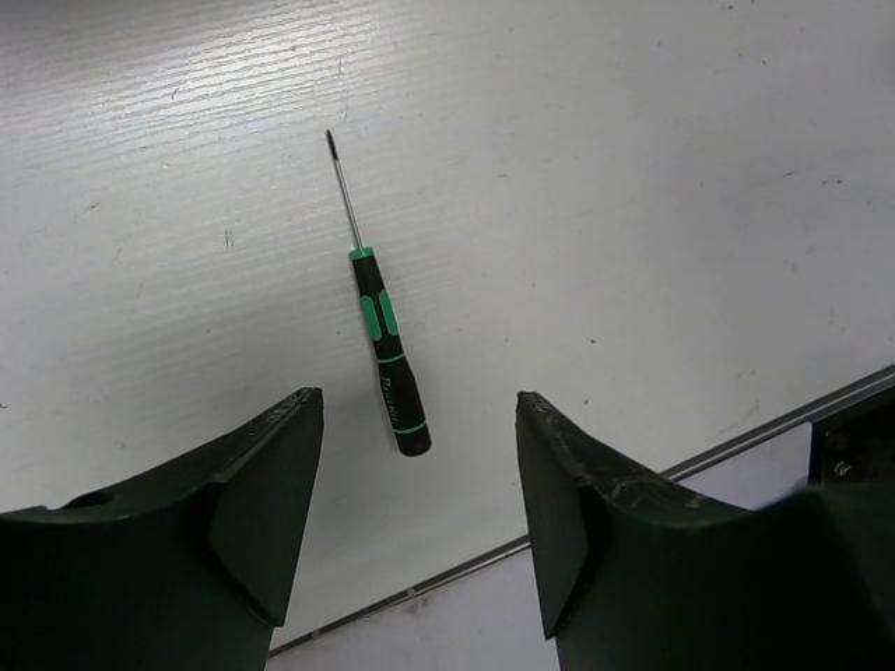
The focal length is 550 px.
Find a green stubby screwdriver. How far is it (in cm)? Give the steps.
Location: (396, 376)
Endpoints: (326, 132), (418, 455)
Apparent size = √((418 - 326)² + (455 - 132)²) = 336 px
Physical size ≈ 14.7 cm
Depth = focal length × physical size / apparent size = 550 × 14.7 / 336 = 24.1 cm
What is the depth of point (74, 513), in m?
0.067
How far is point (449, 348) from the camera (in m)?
0.268
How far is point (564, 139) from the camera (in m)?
0.259
